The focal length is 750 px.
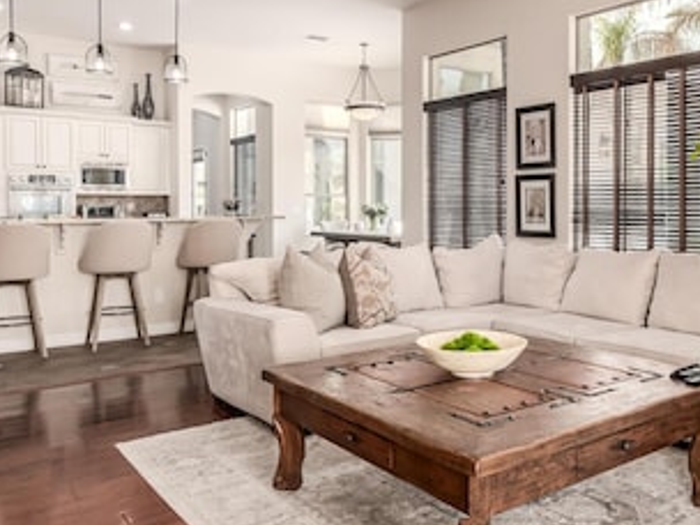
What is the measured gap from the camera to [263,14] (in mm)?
7653

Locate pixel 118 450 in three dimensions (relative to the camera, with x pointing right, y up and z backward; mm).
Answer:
(-1035, -843, -3789)

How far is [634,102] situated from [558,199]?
38.0 inches

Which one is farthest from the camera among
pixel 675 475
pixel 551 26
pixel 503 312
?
pixel 551 26

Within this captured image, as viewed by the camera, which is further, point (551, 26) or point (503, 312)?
point (551, 26)

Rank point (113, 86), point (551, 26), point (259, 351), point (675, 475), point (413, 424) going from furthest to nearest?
point (113, 86) → point (551, 26) → point (259, 351) → point (675, 475) → point (413, 424)

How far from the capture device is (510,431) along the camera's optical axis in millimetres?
2224

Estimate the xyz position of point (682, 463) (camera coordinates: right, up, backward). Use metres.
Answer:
(1.42, -0.86, -3.11)

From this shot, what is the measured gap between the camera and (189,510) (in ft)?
9.93

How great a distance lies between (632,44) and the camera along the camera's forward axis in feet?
16.3

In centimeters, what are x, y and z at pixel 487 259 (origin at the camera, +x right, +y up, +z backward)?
(93, 3, -496)

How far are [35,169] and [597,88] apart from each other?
246 inches

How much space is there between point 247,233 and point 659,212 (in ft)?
15.8

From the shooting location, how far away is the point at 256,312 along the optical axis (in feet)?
12.9

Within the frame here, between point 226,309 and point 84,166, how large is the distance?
18.2ft

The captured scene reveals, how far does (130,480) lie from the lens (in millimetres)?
3390

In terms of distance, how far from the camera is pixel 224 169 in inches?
441

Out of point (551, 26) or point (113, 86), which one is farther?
point (113, 86)

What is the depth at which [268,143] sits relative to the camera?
993 centimetres

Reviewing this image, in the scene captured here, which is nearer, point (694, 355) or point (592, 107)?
point (694, 355)

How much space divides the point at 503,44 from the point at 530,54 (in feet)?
1.30

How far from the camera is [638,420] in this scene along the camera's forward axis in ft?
7.82

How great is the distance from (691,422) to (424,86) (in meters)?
5.06
